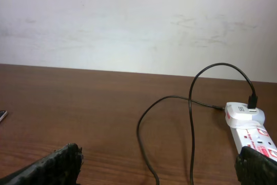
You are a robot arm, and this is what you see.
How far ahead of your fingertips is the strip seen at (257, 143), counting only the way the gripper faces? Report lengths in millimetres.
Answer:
Something like 166 mm.
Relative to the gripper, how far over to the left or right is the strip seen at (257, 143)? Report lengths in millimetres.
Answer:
Something like 175 mm to the right.
